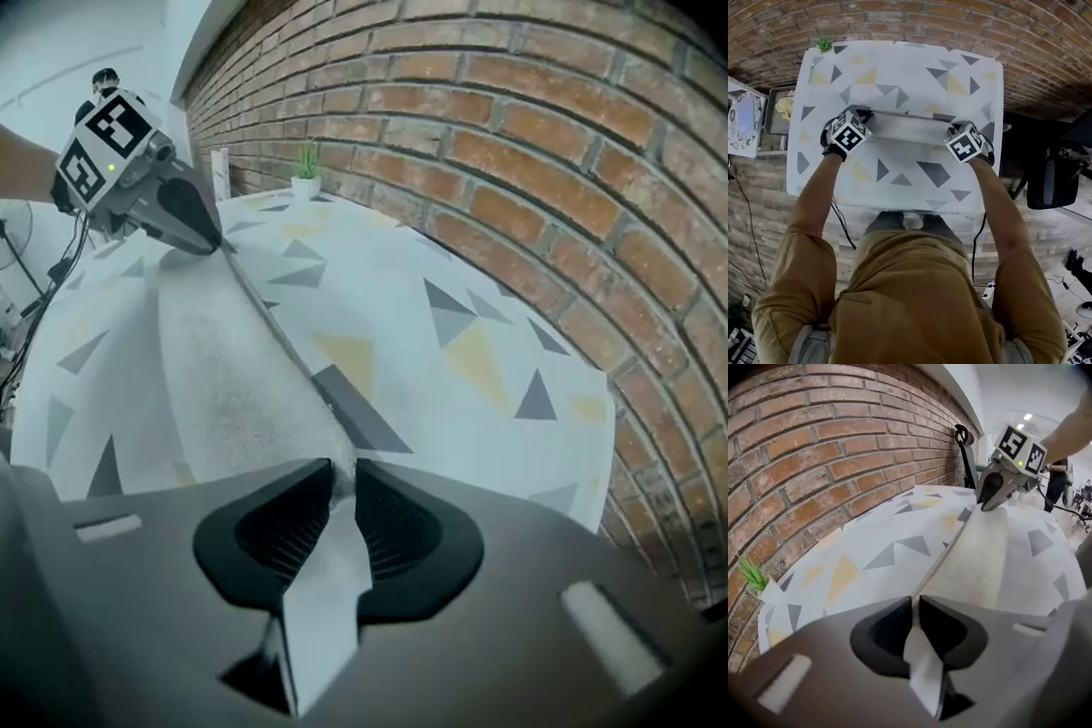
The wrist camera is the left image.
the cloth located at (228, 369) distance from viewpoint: 127 mm
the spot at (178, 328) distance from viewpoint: 135 mm
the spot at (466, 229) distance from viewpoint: 268 mm
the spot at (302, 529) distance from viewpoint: 77 mm
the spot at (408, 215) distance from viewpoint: 320 mm
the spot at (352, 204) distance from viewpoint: 377 mm
